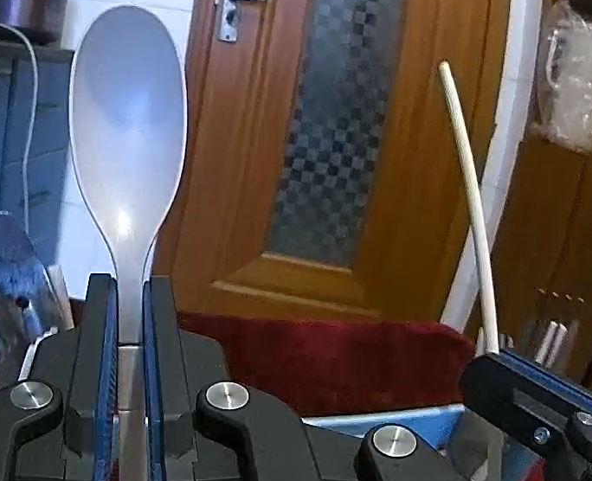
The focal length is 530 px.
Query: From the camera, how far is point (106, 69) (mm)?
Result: 123 mm, roughly.
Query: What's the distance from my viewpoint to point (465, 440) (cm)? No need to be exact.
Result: It's roughly 20 cm from the lens.
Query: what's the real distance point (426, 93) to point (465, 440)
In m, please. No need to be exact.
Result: Around 1.31 m.
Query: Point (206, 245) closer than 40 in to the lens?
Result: no
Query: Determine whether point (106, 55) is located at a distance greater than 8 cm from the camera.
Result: yes
